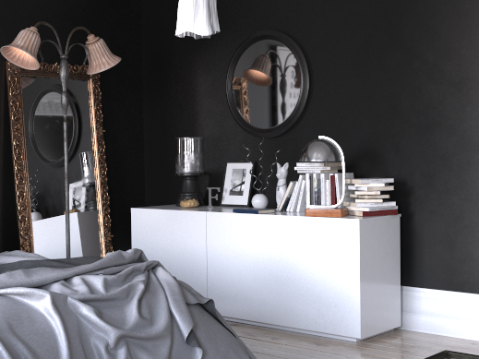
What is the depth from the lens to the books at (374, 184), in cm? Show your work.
Opposite edges: (352, 184), (390, 184)
True span across the line of sight: about 28.3 cm
Span in the image = 390 - 352 = 38 px
Focal length: about 820 px
Depth = focal length * true span / span in the image = 820 * 28.3 / 38 = 610.7 cm
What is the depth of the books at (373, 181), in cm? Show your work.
Opposite edges: (348, 182), (393, 181)
True span across the line of sight: about 34.2 cm
Span in the image = sqrt((393 - 348)^2 + (182 - 181)^2) = 45 px
Depth = focal length * true span / span in the image = 820 * 34.2 / 45 = 623.2 cm
